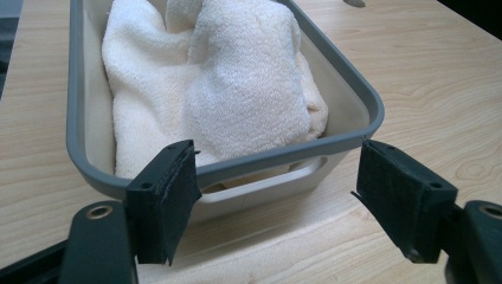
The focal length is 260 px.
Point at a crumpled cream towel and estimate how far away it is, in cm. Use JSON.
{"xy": [237, 89], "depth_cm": 16.0}
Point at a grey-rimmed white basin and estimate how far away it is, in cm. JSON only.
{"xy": [82, 160], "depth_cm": 11.8}
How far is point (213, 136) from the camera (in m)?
0.163
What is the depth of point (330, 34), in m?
0.416
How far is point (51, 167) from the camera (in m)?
0.208
